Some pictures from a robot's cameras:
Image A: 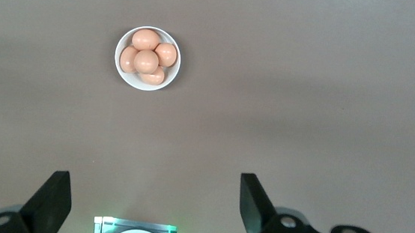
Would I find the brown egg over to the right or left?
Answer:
left
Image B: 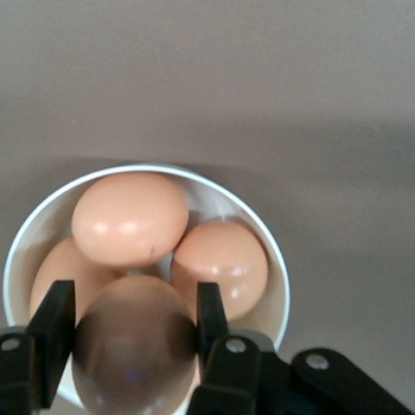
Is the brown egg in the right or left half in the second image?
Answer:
left
